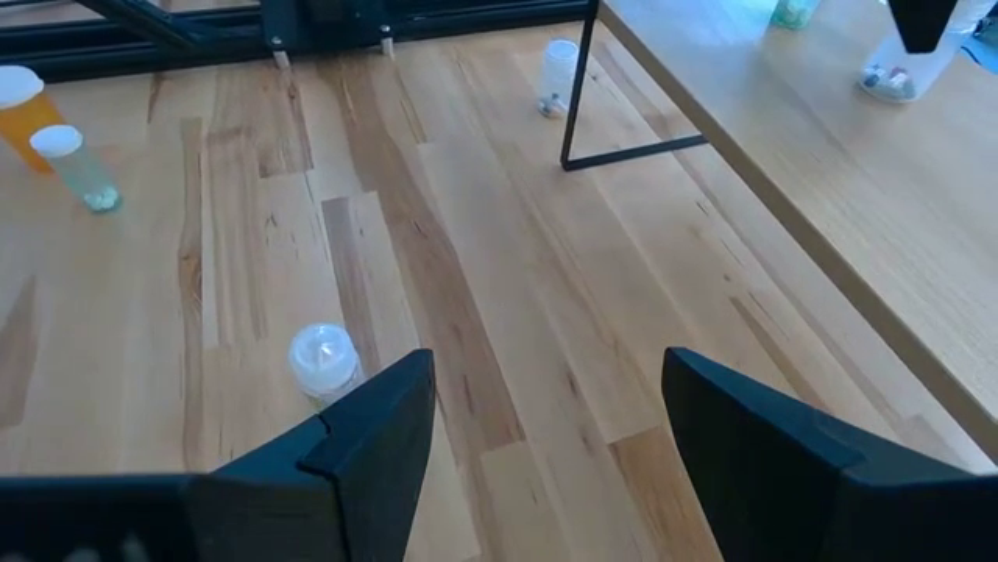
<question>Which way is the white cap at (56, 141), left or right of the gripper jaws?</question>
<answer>Left</answer>
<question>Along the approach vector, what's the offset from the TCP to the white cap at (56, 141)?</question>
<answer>Approx. 25.6 centimeters</answer>
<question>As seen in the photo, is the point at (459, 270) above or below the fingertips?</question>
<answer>Above</answer>
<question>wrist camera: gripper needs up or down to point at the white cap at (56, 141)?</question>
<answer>Up</answer>
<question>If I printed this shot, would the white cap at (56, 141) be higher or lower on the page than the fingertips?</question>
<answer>Higher</answer>
